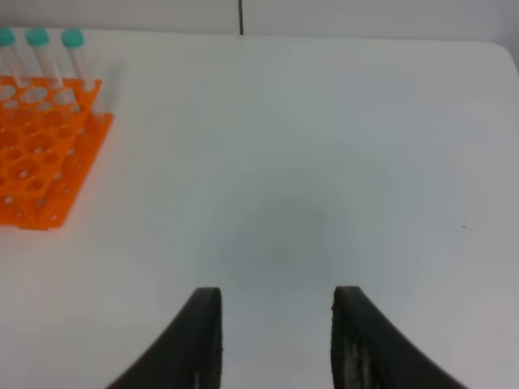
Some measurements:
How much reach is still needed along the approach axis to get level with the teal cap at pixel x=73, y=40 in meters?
Around 0.388m to go.
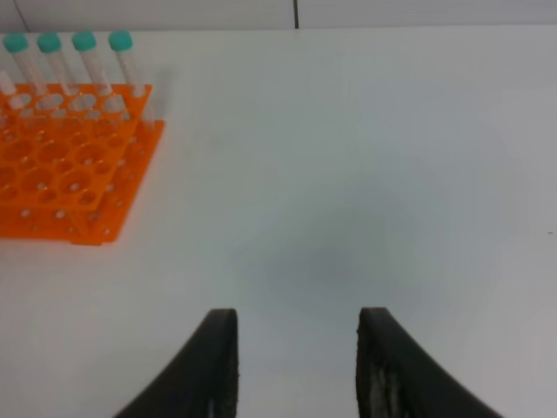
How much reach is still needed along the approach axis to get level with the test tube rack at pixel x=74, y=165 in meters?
Around 0.336m to go.
